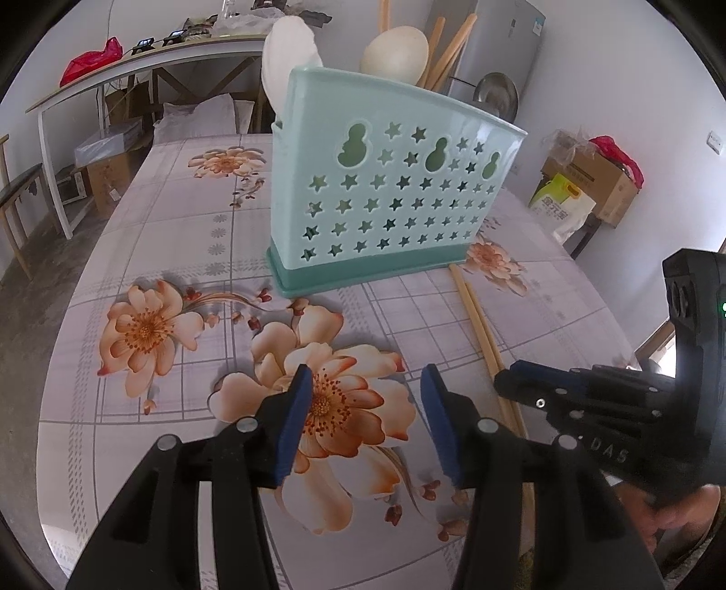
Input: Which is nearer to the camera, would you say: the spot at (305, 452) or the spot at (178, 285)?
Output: the spot at (305, 452)
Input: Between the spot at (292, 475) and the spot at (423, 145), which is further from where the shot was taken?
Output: the spot at (423, 145)
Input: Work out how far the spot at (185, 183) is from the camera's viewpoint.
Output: roughly 26.6 centimeters
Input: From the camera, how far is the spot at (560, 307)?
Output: roughly 26.2 centimeters
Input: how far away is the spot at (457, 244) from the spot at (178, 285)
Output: roughly 23.4 centimeters
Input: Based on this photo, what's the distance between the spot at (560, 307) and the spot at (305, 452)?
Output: roughly 29.9 centimeters
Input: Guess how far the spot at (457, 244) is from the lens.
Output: roughly 24.1 centimeters
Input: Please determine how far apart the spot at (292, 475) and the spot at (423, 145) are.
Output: roughly 18.9 centimeters
